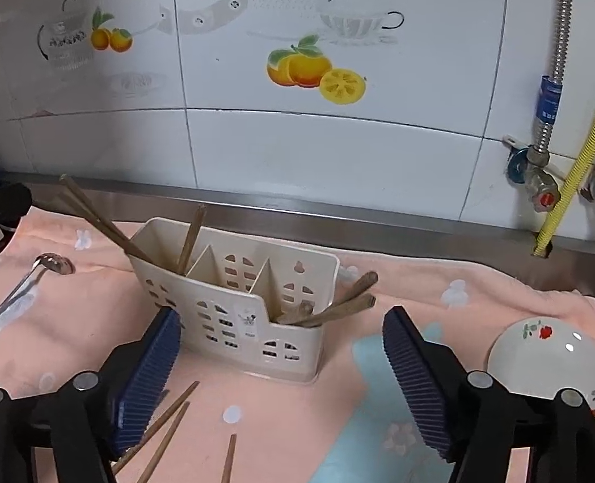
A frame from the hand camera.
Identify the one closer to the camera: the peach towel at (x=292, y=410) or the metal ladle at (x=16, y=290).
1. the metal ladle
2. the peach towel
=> 2
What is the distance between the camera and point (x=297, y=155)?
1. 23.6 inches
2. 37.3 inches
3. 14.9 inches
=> 3
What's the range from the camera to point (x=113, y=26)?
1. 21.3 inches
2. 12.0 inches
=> 2
